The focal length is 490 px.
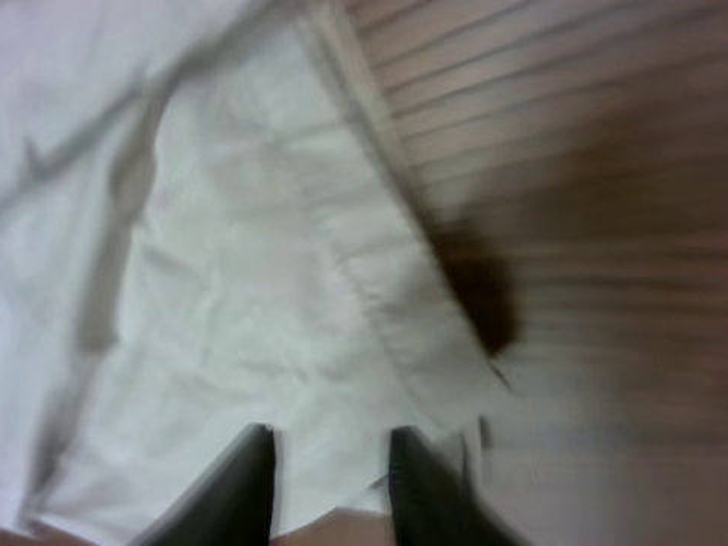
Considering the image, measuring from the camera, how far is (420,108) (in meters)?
0.164

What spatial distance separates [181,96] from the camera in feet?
0.627

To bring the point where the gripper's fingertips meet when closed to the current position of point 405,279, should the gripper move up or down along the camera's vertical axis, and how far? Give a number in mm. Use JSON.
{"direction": "up", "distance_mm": 32}

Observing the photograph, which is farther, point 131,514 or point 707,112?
point 131,514

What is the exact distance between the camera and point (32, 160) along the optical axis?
0.745 ft

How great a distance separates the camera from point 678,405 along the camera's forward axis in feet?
0.565

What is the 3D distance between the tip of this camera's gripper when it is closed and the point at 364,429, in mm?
130

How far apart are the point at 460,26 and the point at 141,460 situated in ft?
0.864

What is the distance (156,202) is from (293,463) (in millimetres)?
138

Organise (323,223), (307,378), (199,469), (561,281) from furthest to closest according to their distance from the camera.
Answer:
(199,469), (307,378), (323,223), (561,281)

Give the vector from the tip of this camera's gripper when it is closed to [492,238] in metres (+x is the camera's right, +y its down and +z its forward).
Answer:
(0.050, -0.046, 0.078)

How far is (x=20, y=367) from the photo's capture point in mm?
278

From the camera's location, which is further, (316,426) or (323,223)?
(316,426)

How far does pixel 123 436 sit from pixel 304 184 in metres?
0.185

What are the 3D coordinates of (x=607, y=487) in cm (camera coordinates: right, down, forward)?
(9.2, 8.1, 19.2)

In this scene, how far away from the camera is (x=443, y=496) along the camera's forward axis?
0.065 m

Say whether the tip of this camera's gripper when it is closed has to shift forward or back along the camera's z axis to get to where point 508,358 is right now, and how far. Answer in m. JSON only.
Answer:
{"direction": "forward", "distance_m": 0.091}

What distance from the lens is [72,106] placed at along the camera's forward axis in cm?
21.0

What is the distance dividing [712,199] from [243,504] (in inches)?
6.00

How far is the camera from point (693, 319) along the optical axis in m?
0.161

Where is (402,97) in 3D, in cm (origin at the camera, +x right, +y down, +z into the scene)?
(1.3, -5.8, 16.5)

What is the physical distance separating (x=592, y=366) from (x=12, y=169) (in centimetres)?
27.5

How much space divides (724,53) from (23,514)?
446 millimetres

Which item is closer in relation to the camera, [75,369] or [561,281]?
[561,281]

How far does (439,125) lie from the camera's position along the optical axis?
0.164 m

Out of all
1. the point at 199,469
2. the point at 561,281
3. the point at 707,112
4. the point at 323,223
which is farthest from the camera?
the point at 199,469

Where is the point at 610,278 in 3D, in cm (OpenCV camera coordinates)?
(8.0, 0.2, 16.5)
